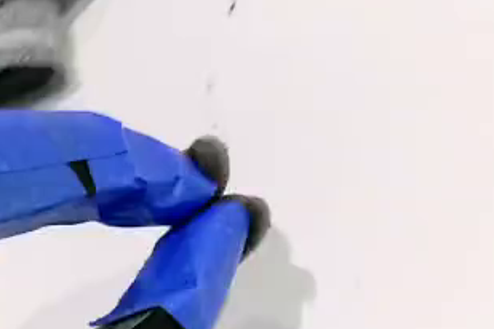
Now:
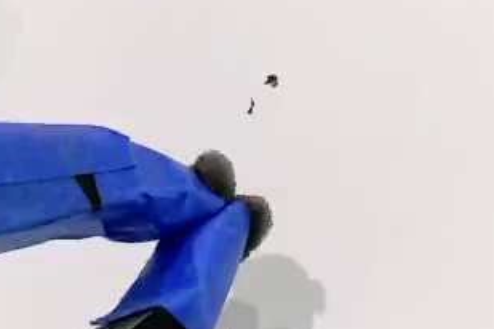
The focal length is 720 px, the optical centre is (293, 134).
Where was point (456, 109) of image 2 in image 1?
[435, 69]
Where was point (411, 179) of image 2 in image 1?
[386, 126]
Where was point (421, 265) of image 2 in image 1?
[383, 204]
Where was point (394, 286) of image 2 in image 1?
[357, 218]
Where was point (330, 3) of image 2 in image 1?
out of view
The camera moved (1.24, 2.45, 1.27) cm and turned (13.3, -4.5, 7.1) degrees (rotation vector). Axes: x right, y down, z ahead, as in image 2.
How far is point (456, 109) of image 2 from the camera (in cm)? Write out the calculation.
In image 1: (435, 69)
Lens distortion: small
Without the rotation = (435, 69) rotated by (-13.3, 4.5, -7.1) degrees = (497, 216)
Parallax in y = 216 - 109 = 107 px
Pixels from centre = 216 - 134 = 82 px
Depth = (focal length * move down - pixels from centre * move ahead) / parallax = (720 * 2.45 - 82 * 1.27) / 107 = (1764 - 104.14) / 107 = 1659.86 / 107 = 15.5 cm
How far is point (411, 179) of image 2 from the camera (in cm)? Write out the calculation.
In image 1: (386, 126)
Lens distortion: small
Without the rotation = (386, 126) rotated by (-13.3, 4.5, -7.1) degrees = (456, 281)
Parallax in y = 281 - 179 = 102 px
Pixels from centre = 281 - 134 = 147 px
Depth = (focal length * move down - pixels from centre * move ahead) / parallax = (720 * 2.45 - 147 * 1.27) / 102 = (1764 - 186.69) / 102 = 1577.31 / 102 = 15.5 cm
